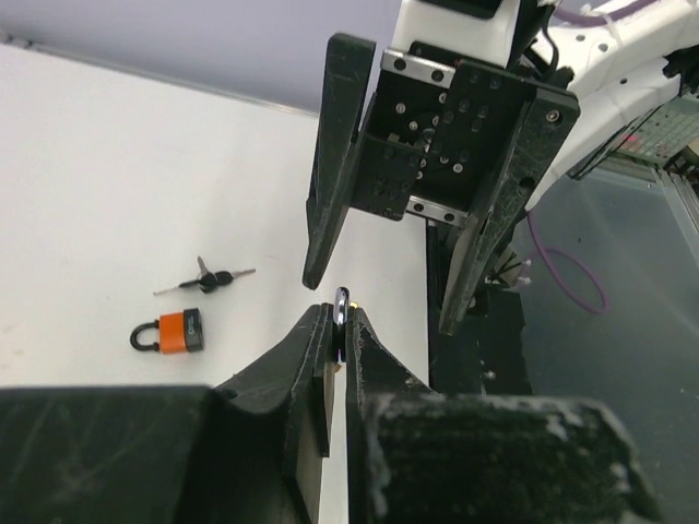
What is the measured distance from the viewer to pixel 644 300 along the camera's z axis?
673 mm

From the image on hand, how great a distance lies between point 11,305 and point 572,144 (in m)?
0.62

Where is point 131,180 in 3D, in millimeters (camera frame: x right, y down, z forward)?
(-301, -116, 573)

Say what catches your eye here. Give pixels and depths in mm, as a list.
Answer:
- orange padlock [169, 333]: 453 mm

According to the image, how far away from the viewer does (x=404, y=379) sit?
84mm

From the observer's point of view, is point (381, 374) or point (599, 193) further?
point (599, 193)

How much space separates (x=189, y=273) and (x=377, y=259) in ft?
0.81

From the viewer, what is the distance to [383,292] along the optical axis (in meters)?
0.57

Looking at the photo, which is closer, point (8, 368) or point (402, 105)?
point (402, 105)

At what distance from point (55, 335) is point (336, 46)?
0.43m

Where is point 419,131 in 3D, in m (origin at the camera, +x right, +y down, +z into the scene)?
(0.036, -0.073, 0.232)

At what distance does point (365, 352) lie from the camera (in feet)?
0.32

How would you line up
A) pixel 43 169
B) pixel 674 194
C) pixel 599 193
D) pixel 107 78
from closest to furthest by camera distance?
pixel 43 169 < pixel 107 78 < pixel 599 193 < pixel 674 194

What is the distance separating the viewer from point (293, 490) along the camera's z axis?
2.63 inches

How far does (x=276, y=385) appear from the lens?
0.08 metres

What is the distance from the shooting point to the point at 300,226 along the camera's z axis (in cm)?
59.5

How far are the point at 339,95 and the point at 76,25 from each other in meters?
0.72

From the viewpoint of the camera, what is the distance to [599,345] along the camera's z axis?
603mm
